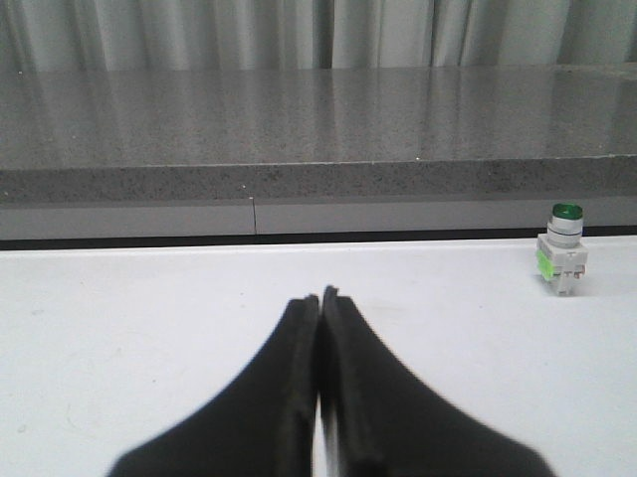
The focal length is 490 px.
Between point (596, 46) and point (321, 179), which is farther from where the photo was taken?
point (596, 46)

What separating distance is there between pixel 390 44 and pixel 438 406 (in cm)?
109.4

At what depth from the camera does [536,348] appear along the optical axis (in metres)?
0.386

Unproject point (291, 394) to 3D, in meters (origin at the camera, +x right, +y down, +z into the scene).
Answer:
(-0.004, 0.028, 0.076)

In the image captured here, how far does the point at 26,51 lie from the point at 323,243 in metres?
0.928

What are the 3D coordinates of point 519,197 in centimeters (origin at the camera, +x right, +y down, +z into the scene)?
(21.4, -2.1, 52.6)

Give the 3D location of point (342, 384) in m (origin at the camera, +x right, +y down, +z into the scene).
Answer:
(0.004, 0.028, 0.082)

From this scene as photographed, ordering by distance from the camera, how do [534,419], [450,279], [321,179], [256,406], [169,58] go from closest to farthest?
[256,406]
[534,419]
[450,279]
[321,179]
[169,58]

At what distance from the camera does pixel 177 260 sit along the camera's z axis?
518 mm

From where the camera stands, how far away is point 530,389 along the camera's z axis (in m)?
0.348

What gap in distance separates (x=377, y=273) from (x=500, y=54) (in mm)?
859

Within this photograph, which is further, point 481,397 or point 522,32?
point 522,32

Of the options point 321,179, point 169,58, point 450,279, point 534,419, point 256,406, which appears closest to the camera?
point 256,406

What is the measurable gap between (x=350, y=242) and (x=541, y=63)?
84.7 centimetres

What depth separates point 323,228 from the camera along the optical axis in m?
0.552

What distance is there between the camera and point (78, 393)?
351 millimetres

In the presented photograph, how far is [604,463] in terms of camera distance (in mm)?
292

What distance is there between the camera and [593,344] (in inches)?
15.30

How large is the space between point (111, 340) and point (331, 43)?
86.2 cm

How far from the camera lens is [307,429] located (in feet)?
0.258

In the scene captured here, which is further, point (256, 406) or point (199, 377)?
point (199, 377)

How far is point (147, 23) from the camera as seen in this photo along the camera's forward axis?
3.551ft

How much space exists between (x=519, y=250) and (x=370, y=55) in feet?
2.356
